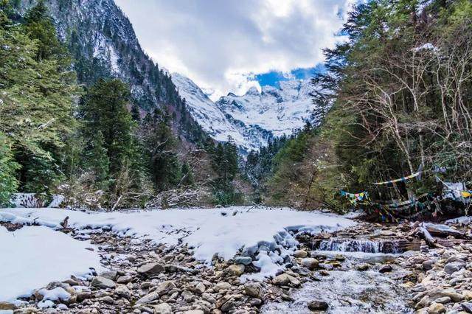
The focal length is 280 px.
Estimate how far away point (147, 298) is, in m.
4.023
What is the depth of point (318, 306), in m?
4.090
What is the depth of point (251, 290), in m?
4.359
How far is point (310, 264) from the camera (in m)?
5.996
